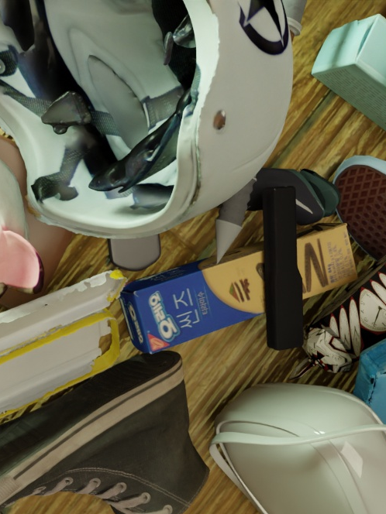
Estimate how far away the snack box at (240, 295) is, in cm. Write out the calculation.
Endpoints: (125, 321), (352, 249)
Real span ≈ 20.8 cm
Apparent span = √((352 - 125)² + (321 - 249)²) = 238 px
Focal length ≈ 710 px
Distance from the camera = focal length · real span / apparent span = 710 · 20.8 / 238 = 62.1 cm
